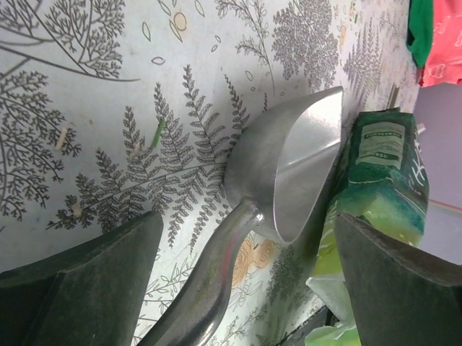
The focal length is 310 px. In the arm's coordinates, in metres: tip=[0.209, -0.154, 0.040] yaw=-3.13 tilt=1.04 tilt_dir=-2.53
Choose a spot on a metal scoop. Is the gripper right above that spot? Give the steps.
Metal scoop: at (307, 145)
Where the gripper would land: (247, 215)
Error right in the picture ≈ 0.107 m
Error up in the picture ≈ 0.008 m
Picture right, in the arm's axes = (cos(yaw), sin(yaw)) = (cos(-3.13), sin(-3.13)) = (-1.000, -0.012)
Picture up, in the arm's axes = (-sin(yaw), cos(yaw)) = (0.012, -1.000)
Move = error right * picture right + error up * picture up = 0.107 * (-1.000, -0.012) + 0.008 * (0.012, -1.000) = (-0.107, -0.009) m
Target = tip + move = (0.209, -0.154) + (-0.107, -0.009) = (0.102, -0.163) m
Distance to move = sqrt((-0.107)^2 + (-0.009)^2) = 0.107 m
Lined up (within 0.02 m)? 0.107 >= 0.02, so no
